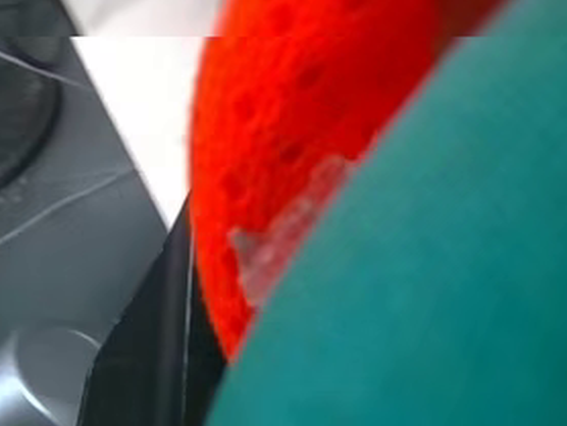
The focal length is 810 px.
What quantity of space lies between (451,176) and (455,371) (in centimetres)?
1.4

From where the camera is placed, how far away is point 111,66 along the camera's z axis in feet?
1.339

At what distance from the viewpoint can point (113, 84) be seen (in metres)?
0.399

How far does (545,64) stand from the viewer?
57 mm

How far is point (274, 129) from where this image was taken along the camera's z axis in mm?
68

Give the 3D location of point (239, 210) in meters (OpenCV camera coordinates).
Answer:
(-0.004, 0.000, 0.070)

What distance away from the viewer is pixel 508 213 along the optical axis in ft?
0.189

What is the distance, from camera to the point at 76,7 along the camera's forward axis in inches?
17.77

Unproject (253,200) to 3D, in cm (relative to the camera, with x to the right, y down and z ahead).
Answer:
(-0.3, -0.1, 7.0)

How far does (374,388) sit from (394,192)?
0.014 m

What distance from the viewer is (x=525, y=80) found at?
2.27 inches

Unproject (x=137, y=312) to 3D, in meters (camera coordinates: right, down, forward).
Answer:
(-0.013, 0.009, 0.071)

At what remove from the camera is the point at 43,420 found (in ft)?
1.378

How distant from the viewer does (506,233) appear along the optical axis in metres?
0.058
